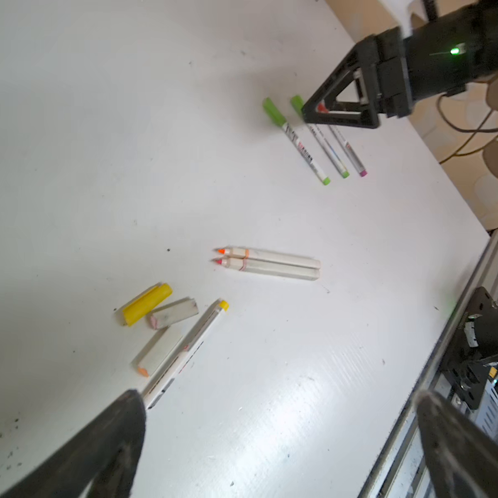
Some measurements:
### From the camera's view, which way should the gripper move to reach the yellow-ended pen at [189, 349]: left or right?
left

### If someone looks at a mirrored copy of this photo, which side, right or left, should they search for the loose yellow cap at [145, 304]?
right

